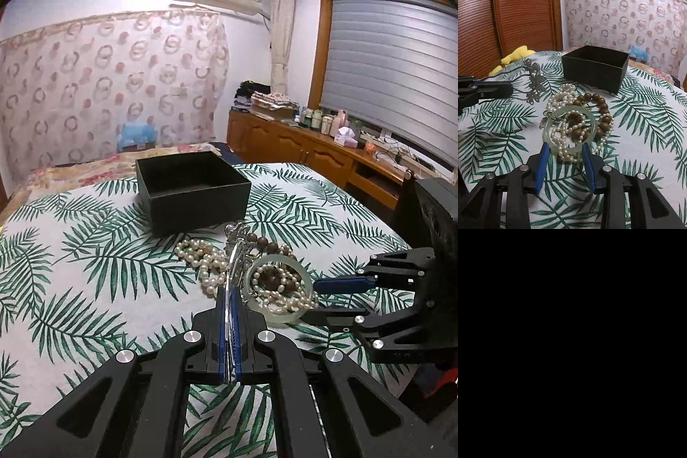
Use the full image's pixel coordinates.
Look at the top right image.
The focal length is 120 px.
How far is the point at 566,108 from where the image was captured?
0.174 meters

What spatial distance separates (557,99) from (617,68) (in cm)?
11.8

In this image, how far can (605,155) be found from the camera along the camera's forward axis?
0.135 m

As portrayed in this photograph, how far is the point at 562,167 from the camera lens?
0.416 feet

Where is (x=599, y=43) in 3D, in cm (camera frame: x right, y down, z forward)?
(50.8, -130.8, 183.5)

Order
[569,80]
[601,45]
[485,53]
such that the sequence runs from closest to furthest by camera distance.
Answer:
[569,80], [485,53], [601,45]

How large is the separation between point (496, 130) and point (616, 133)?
7.58 inches

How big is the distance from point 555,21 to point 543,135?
150.2 cm

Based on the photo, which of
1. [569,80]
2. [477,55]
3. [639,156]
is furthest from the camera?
[477,55]

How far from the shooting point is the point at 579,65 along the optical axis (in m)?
0.218

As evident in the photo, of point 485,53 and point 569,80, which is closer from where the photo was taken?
point 569,80

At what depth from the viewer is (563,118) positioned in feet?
0.553

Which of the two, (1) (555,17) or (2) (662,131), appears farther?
(1) (555,17)

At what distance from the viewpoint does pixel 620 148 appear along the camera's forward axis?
14.0cm

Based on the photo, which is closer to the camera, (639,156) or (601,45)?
(639,156)

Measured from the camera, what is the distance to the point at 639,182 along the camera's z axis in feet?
0.192

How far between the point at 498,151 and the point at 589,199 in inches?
5.43

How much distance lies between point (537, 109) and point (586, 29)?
2230mm

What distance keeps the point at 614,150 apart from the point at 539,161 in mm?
98

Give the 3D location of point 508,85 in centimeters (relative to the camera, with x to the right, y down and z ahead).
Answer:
(-7.6, -3.5, 12.2)

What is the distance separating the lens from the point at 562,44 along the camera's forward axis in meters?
2.213

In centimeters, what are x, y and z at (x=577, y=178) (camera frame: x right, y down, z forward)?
(0.6, 7.1, 11.7)

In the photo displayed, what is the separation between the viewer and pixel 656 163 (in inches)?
4.61
